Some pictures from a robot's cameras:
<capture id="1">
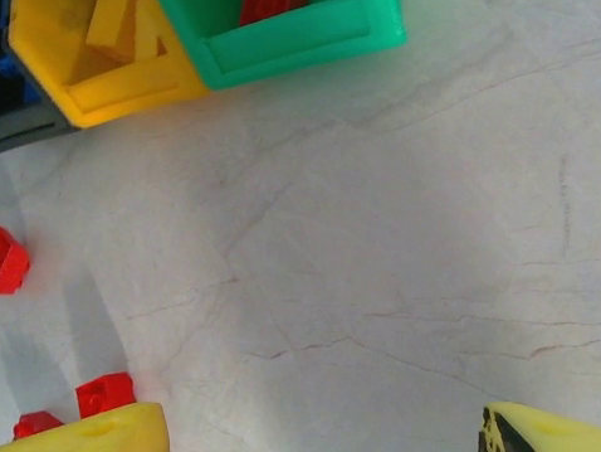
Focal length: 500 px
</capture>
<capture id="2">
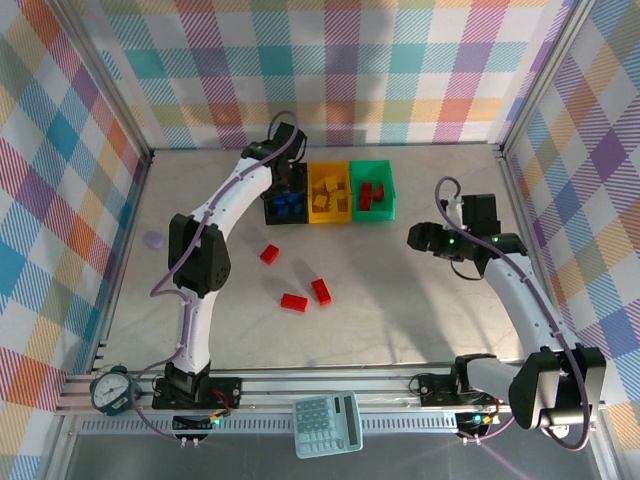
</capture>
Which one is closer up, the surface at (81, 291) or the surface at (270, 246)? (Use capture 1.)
the surface at (270, 246)

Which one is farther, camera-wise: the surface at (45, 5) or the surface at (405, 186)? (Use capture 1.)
the surface at (45, 5)

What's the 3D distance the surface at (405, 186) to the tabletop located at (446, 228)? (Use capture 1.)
3.1 centimeters

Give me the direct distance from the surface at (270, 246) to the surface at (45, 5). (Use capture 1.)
22.1 centimeters

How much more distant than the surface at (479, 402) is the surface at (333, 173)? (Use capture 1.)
5.5 centimeters

